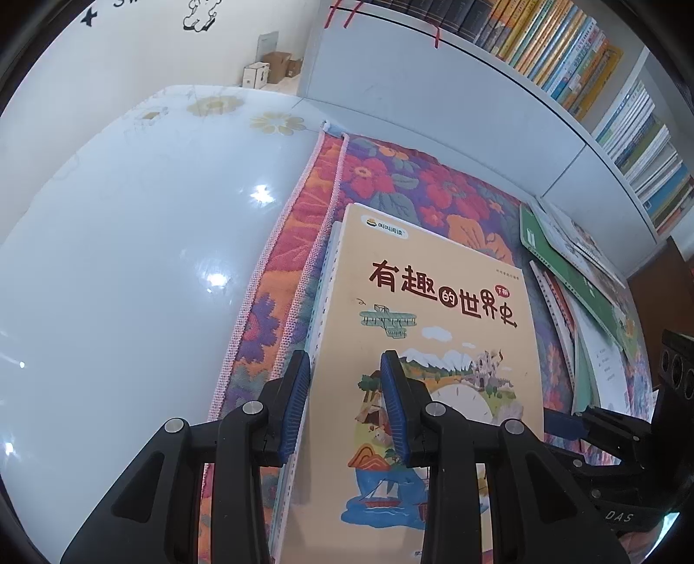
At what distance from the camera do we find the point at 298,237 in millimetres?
188

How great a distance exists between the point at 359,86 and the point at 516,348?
1.325ft

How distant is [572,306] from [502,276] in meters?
0.14

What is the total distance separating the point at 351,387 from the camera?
0.400ft

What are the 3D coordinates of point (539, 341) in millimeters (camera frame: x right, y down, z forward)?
(185, 49, 199)

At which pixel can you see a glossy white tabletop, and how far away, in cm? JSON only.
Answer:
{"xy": [130, 260], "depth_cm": 14.9}

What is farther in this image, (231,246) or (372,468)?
(231,246)

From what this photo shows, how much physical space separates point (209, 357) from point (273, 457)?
9.0cm

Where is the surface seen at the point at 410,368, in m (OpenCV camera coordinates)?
(0.036, 0.043, 0.135)

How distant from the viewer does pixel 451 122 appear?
34.5 cm

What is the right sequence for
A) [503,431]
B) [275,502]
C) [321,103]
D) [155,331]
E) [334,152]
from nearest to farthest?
[503,431], [275,502], [155,331], [334,152], [321,103]

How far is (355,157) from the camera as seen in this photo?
0.25 m

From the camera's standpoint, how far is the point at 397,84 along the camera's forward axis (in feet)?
1.02

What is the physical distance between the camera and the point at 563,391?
180mm

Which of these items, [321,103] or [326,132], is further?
[321,103]

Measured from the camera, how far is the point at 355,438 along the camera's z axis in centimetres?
11.0

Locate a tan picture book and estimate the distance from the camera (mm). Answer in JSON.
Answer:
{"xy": [434, 313], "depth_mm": 157}

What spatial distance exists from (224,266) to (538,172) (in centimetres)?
53.6

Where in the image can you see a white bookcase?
(613, 100)

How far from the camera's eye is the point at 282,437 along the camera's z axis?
69 millimetres
